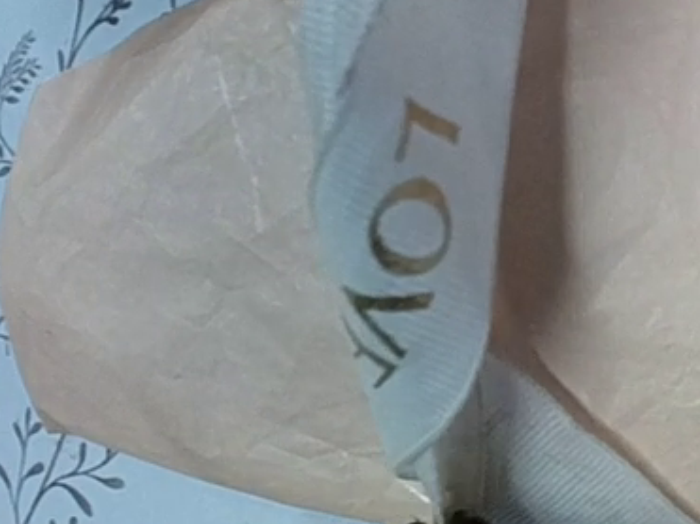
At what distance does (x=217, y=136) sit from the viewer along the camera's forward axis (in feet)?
0.354

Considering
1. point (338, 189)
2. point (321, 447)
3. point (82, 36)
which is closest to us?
point (338, 189)

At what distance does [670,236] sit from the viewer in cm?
8.2

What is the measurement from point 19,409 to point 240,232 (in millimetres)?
113

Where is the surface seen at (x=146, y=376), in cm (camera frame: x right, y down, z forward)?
(-4.3, 2.4, 12.9)

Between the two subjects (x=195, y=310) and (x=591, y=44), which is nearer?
(x=591, y=44)

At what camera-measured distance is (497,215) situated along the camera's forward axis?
84 mm

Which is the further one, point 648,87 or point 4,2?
point 4,2

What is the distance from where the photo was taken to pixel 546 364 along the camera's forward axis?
0.093 meters

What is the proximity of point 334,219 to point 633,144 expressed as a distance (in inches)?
1.68

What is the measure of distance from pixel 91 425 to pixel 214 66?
87mm

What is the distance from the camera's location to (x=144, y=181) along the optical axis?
0.117m

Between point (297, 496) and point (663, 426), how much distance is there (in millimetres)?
72

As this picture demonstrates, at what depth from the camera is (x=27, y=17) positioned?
19.0 centimetres

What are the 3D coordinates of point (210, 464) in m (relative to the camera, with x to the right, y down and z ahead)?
(-0.030, 0.042, 0.129)

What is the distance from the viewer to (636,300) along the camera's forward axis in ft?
0.279

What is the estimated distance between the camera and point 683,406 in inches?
3.35

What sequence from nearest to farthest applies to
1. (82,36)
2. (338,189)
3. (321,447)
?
(338,189) < (321,447) < (82,36)

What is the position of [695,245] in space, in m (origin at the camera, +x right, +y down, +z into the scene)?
(0.048, -0.002, 0.081)

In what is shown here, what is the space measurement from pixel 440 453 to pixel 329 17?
6.4 centimetres

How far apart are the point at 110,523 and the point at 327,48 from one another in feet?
0.482

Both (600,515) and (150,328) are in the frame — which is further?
(150,328)

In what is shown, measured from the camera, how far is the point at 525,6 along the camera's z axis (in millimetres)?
81
